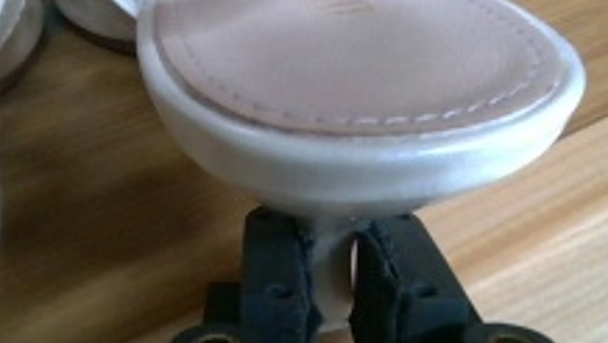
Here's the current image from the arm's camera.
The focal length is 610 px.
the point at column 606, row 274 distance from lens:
0.15 m.
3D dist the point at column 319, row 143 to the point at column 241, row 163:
0.01 m.
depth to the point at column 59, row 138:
0.16 m.
